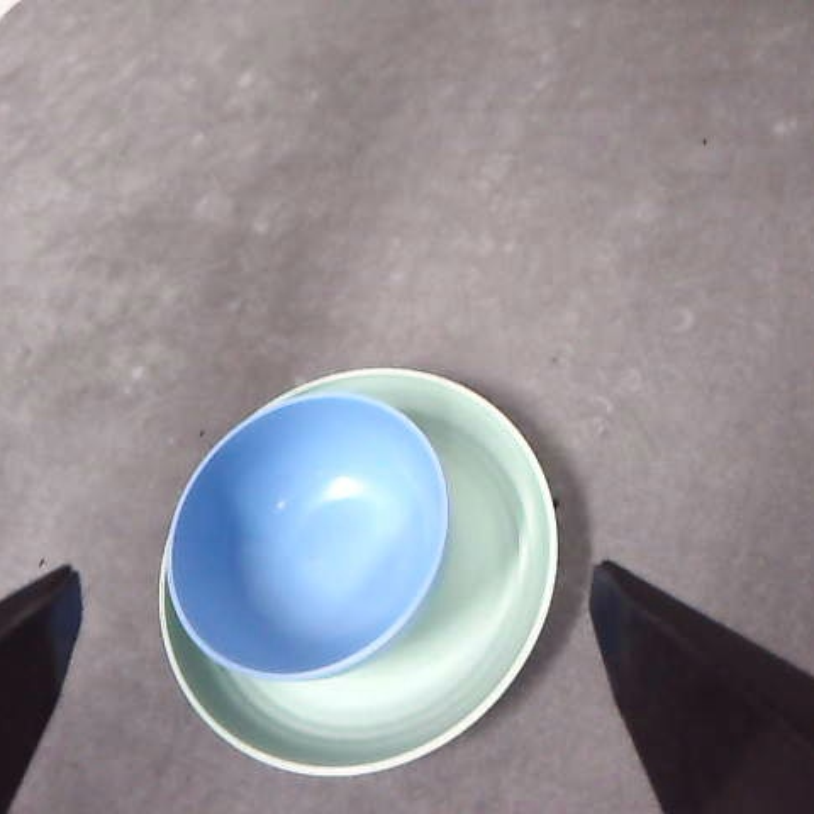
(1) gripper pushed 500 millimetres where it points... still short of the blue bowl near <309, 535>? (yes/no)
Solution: no
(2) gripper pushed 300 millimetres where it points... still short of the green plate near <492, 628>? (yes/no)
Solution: no
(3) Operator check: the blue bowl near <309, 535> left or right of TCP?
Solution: left
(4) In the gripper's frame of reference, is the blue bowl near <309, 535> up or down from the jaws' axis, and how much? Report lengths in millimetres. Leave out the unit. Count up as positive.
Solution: -136
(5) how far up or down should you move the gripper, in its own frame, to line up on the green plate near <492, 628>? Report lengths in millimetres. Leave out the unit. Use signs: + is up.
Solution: -145
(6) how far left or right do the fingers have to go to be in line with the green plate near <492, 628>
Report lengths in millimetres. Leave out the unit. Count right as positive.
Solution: 70
